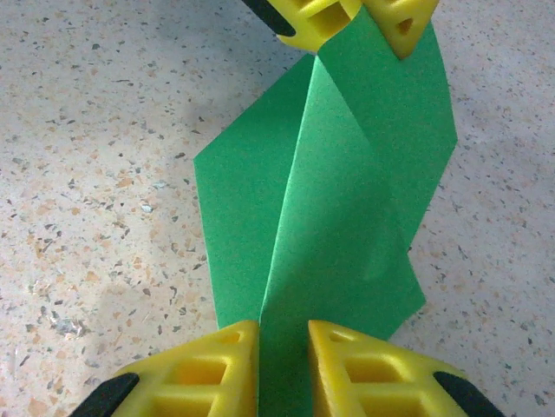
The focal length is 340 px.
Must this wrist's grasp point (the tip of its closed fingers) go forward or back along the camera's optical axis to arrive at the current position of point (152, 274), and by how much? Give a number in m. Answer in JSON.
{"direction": "forward", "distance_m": 0.025}

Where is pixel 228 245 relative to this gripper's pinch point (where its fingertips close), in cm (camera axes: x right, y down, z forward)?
(-2.0, -2.2, 3.3)

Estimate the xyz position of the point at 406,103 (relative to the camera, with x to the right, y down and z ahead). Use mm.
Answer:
(43, -36, 114)

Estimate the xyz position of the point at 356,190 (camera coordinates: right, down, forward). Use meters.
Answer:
(0.021, -0.006, 0.091)

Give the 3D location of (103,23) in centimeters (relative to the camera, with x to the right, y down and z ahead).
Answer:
(-8.7, -9.4, 16.7)

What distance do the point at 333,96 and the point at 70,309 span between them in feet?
0.34

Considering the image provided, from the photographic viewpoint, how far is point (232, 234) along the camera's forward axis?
12.8cm

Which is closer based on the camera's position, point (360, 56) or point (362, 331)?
point (360, 56)

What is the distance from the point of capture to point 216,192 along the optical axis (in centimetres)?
13.6

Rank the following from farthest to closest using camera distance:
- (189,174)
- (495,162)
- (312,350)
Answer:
1. (495,162)
2. (189,174)
3. (312,350)

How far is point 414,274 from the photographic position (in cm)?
12.9

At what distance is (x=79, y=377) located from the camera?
0.329ft

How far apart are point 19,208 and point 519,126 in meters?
0.25

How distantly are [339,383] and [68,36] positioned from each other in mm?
187

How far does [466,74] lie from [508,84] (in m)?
0.03

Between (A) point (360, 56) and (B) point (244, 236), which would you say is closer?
(A) point (360, 56)

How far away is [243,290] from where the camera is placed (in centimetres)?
11.8

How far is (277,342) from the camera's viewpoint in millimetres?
88

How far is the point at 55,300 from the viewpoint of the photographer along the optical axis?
108mm

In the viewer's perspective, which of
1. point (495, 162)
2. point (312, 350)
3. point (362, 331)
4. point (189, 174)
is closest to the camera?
point (312, 350)

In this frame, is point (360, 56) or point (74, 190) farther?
point (74, 190)

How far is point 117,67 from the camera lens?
0.514 feet

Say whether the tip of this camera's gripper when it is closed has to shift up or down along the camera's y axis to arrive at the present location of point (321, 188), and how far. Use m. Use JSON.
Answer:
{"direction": "up", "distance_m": 0.040}

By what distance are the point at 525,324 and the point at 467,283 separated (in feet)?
0.09

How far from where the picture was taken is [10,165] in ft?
0.41

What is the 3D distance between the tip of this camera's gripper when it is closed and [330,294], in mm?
18
